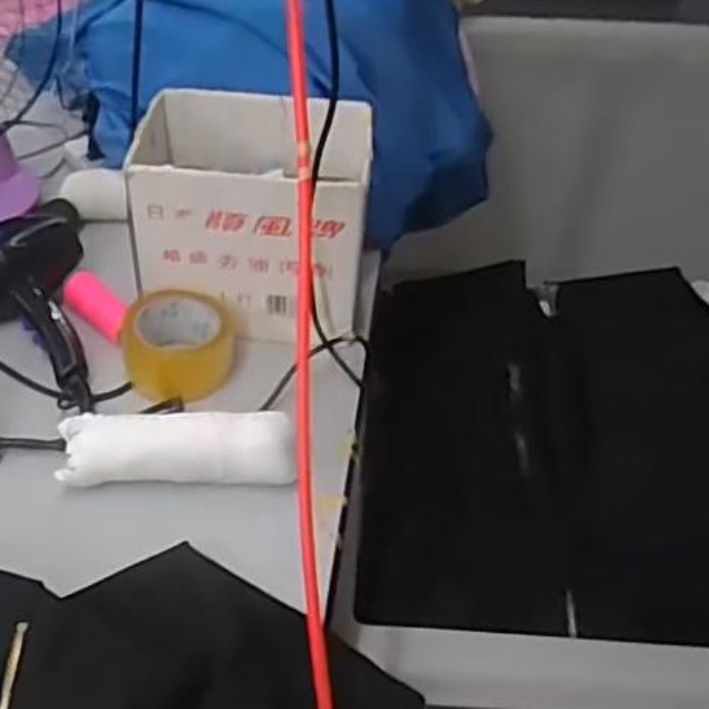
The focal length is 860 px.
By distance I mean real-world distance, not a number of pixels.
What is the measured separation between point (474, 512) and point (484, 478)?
4.7 cm

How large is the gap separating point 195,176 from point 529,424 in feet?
1.592

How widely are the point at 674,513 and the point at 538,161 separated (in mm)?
1148

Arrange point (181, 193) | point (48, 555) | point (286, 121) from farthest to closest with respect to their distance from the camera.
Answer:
point (286, 121) > point (181, 193) > point (48, 555)

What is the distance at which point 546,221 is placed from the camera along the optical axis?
2.123 metres

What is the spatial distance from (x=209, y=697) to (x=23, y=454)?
1.126 feet

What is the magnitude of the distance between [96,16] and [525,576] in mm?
907

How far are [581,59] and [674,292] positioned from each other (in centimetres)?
63.7

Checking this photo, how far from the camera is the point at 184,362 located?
0.828 meters

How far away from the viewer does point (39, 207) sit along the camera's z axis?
40.58 inches

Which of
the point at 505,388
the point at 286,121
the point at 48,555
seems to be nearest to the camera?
the point at 48,555

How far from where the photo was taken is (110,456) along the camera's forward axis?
71.8cm

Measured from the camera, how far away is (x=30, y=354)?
2.777ft

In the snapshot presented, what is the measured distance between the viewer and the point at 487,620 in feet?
2.778

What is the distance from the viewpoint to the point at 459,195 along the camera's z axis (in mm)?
1276

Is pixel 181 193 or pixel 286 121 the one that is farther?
pixel 286 121

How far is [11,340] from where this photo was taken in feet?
2.813

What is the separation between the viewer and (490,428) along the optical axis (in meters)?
1.025

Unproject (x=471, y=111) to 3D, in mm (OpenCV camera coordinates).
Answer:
(156, -324, 1228)

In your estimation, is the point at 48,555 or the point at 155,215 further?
the point at 155,215

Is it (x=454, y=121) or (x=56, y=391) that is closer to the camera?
(x=56, y=391)

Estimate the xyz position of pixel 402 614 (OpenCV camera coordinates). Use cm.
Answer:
(4.9, 26.8, 86.7)

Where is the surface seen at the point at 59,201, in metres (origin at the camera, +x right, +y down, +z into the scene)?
(-0.352, -0.180, 1.027)
